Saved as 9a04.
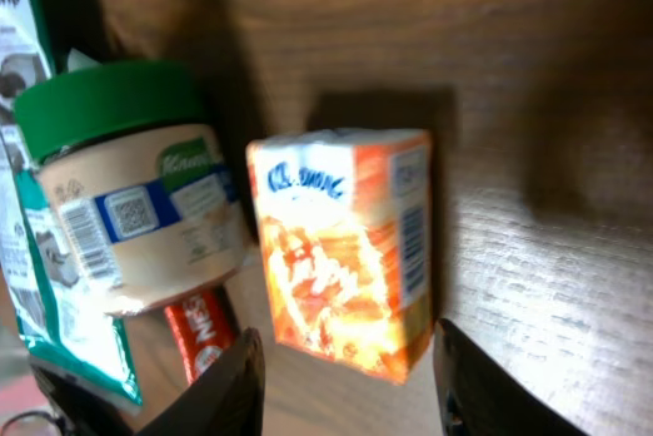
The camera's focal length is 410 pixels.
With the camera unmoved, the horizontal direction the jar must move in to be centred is right.
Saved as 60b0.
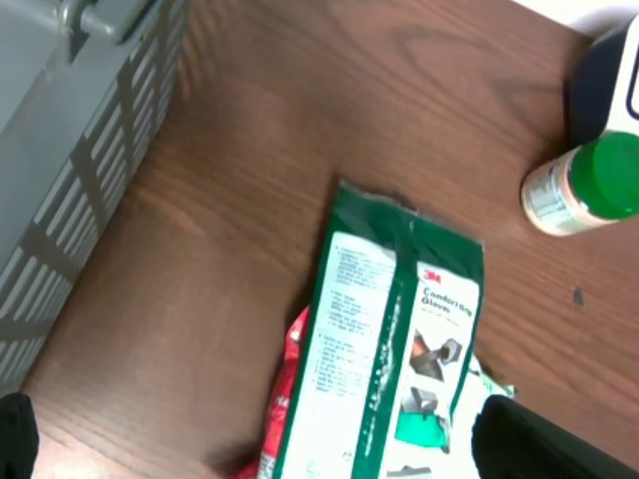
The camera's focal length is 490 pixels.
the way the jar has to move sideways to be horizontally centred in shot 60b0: left.
